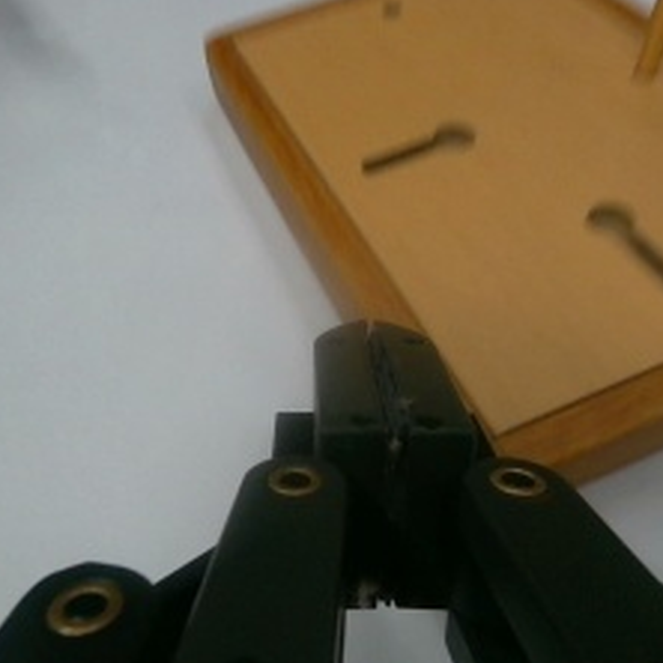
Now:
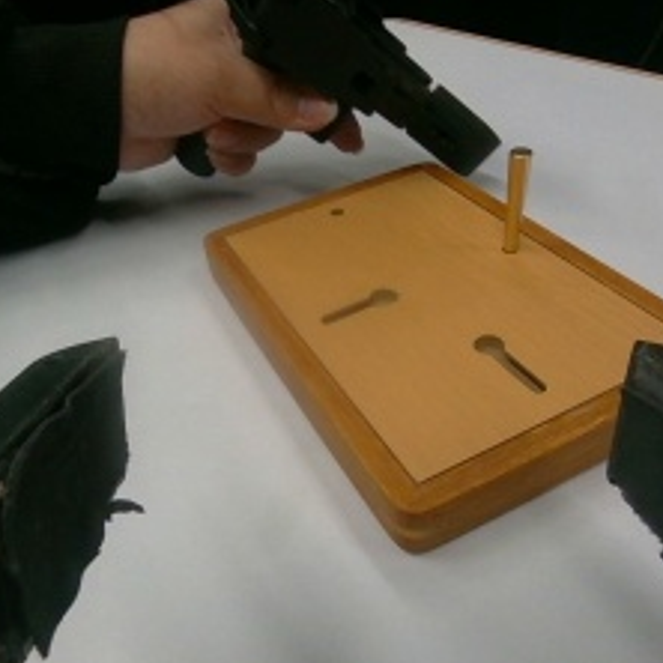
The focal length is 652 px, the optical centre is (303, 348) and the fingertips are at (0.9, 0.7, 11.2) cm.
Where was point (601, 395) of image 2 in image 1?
out of view
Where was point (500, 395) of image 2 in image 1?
[625, 300]
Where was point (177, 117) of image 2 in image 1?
out of view
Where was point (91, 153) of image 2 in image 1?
out of view
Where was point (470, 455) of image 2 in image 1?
[578, 396]
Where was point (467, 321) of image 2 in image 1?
[577, 180]
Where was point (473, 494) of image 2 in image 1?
[582, 455]
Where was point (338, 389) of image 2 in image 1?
[383, 275]
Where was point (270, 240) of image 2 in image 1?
[297, 48]
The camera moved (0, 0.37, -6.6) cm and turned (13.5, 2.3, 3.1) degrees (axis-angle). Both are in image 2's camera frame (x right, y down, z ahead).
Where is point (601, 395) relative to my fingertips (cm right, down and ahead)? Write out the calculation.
In image 1: out of view, so can't triangulate
Estimated depth ~ 19.4 cm
Right of the camera = (x - centre x) * depth / focal length = (601 - 303) * 19.4 / 652 = 8.9 cm
Down from the camera = (y - centre y) * depth / focal length = (395 - 348) * 19.4 / 652 = 1.4 cm
From the fingertips = (right, down, depth) - fingertips = (8.9, 1.4, 19.4) - (0.9, 0.7, 11.2) = (8.0, 0.7, 8.2) cm
Between the fingers? no
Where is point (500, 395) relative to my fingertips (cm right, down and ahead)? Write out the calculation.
In image 1: (625, 300)
Lens distortion: small
Without the rotation = (625, 300) rotated by (-13.5, -2.3, -3.1) degrees = (596, 437)
Shift in x = 596 - 500 = 96 px
Pixels from centre = 596 - 303 = 293 px
Depth = (focal length * move right - pixels from centre * move ahead) / shift = (652 * 0 - 293 * (-6.6)) / 96 = (0 - (-1933.8)) / 96 = 1933.8 / 96 = 20.1 cm
Right of the camera = (x - centre x) * depth / focal length = (500 - 303) * 20.1 / 652 = 6.1 cm
Down from the camera = (y - centre y) * depth / focal length = (395 - 348) * 20.1 / 652 = 1.4 cm
From the fingertips = (right, down, depth) - fingertips = (6.1, 1.4, 20.1) - (0.9, 0.7, 11.2) = (5.2, 0.7, 8.9) cm
Between the fingers? no
